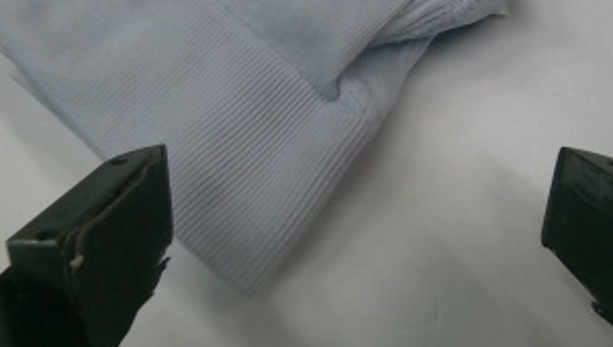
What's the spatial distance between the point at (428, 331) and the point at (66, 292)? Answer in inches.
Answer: 3.3
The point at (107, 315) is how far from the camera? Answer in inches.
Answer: 2.7
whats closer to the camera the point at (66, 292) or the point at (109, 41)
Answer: point at (66, 292)
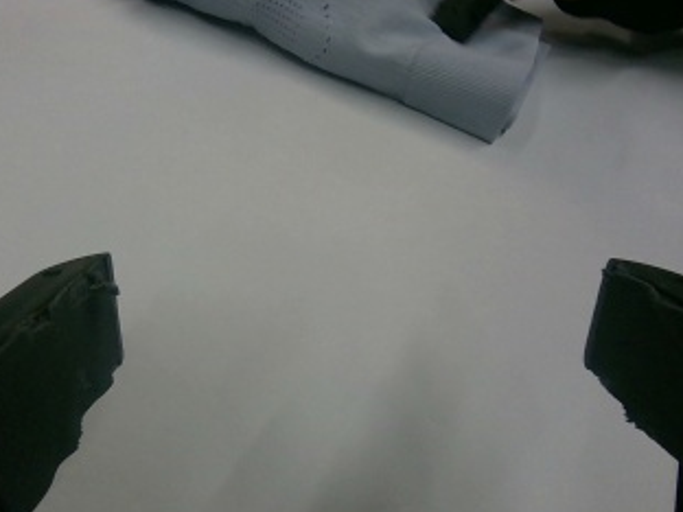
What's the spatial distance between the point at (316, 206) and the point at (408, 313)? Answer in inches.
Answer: 2.5
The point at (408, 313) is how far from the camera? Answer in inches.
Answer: 7.1
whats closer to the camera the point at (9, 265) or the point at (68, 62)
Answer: point at (9, 265)
